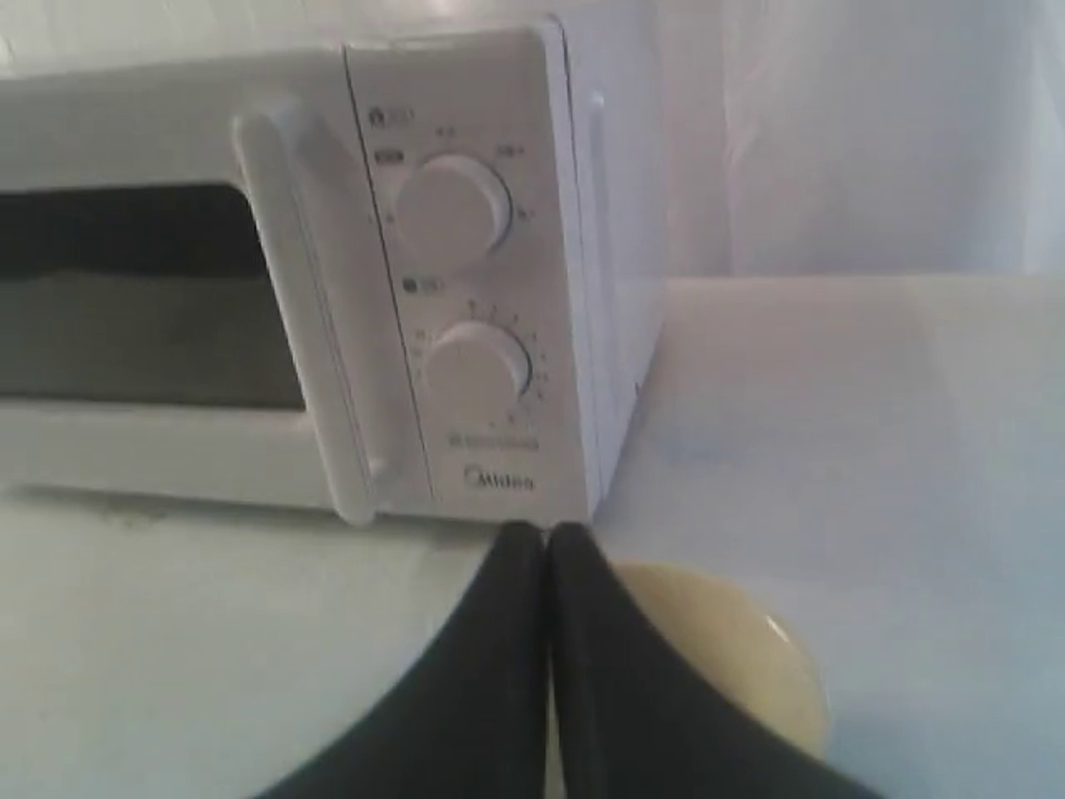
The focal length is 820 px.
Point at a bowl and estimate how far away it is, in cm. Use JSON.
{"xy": [733, 668], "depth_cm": 31.3}
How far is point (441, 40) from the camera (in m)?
0.310
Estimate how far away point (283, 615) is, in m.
0.409
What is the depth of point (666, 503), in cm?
45.4
